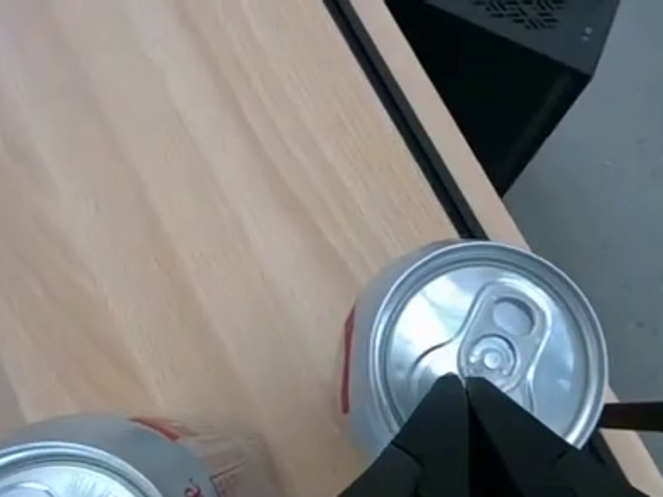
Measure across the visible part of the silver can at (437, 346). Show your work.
Physical size: about 5.9 cm
Endpoints: (344, 351), (603, 339)
Apparent size = sqrt((603 - 344)^2 + (351 - 339)^2) = 259 px
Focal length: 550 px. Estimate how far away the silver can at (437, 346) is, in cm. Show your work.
Depth = focal length * physical size / apparent size = 550 * 5.9 / 259 = 12.5 cm
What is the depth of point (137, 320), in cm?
22.4
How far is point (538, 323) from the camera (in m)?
0.123
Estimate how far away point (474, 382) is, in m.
0.101
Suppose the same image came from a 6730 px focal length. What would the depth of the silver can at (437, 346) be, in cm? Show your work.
Depth = focal length * physical size / apparent size = 6730 * 5.9 / 259 = 153.3 cm
